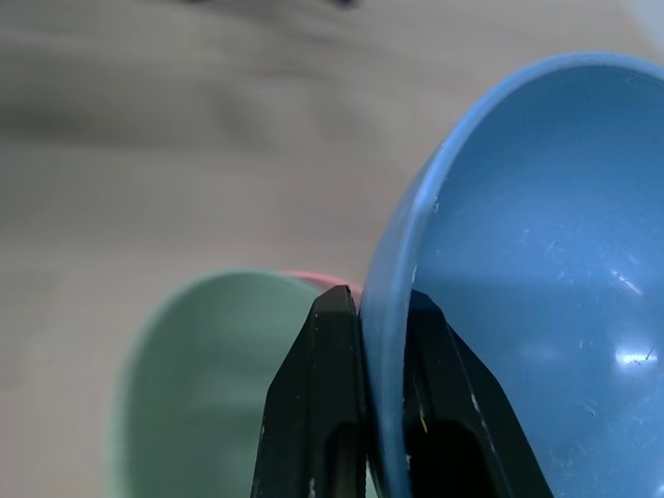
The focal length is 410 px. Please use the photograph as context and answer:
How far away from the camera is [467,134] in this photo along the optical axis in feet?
0.23

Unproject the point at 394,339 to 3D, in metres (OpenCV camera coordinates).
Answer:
(0.011, 0.014, 0.064)

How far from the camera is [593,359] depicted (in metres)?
0.13

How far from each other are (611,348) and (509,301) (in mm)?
43

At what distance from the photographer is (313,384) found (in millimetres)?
62

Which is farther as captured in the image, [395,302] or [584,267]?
[584,267]

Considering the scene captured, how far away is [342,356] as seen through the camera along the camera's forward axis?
65 mm

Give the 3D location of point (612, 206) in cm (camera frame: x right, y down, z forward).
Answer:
(9.3, -1.3, 13.2)

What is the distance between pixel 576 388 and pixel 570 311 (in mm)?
25

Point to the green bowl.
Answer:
(198, 385)

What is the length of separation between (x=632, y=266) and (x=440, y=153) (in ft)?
0.37

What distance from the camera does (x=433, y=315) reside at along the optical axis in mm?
72

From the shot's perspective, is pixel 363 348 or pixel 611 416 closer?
pixel 363 348

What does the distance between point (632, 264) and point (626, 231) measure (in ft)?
0.04

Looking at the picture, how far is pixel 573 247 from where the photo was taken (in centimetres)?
13.3

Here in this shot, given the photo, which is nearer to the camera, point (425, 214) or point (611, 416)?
point (425, 214)

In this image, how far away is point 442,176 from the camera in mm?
68

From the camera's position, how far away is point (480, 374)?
65 millimetres
